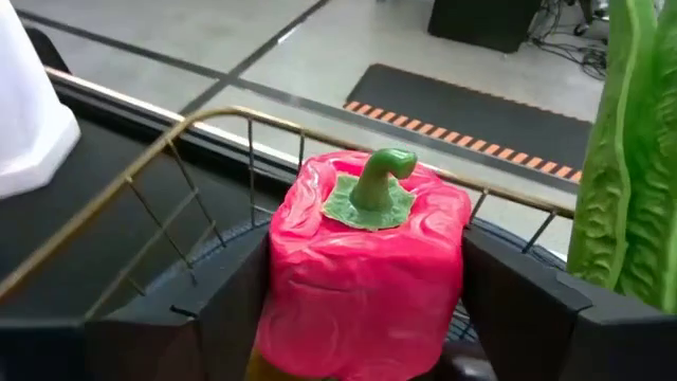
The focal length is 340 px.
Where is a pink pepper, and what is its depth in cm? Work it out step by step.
Position in the image: (365, 269)
Edges: (270, 256), (461, 288)
Apparent span = √((461 - 270)² + (288 - 256)²) = 194 px
Actual span ≈ 5.2 cm
Depth = focal length · actual span / apparent span = 340 · 5.2 / 194 = 9.1 cm
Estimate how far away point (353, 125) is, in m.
1.705
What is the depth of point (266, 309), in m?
0.096
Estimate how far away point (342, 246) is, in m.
0.088
